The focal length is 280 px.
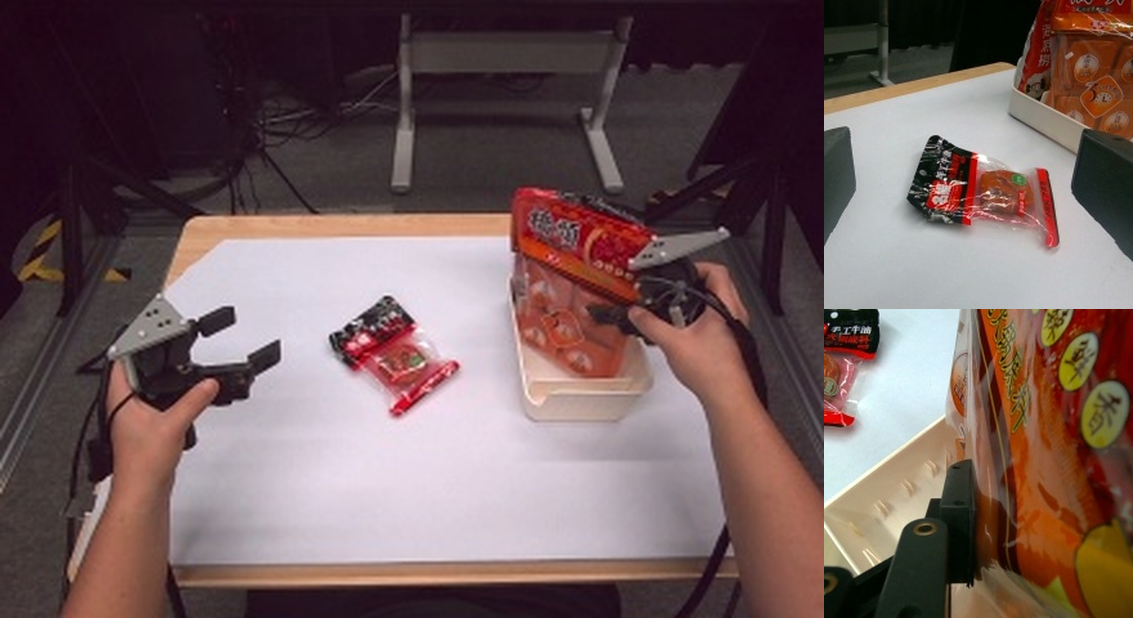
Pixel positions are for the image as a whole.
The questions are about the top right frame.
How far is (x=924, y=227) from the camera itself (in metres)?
0.268

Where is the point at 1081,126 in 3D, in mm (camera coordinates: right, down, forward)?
(137, -37, 391)

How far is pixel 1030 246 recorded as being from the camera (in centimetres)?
27.9

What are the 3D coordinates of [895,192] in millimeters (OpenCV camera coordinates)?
(-90, 41, 294)

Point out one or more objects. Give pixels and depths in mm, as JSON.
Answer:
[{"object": "packet", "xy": [982, 193], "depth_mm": 297}]

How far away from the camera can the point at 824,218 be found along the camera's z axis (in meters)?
0.074

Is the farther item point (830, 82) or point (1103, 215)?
point (830, 82)

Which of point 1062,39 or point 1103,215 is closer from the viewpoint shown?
point 1103,215

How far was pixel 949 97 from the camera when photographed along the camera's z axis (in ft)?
1.631

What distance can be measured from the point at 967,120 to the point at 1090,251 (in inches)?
9.93

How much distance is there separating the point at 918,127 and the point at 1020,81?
6.79 inches

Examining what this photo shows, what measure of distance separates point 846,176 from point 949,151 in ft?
0.843

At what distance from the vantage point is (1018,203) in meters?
0.293

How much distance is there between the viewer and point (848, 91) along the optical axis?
5.705ft

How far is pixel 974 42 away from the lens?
154.2 centimetres

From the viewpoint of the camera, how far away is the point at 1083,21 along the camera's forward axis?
1.251 ft

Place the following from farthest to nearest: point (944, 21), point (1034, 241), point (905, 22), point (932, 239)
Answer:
1. point (944, 21)
2. point (905, 22)
3. point (1034, 241)
4. point (932, 239)

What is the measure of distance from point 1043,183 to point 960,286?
0.520 ft
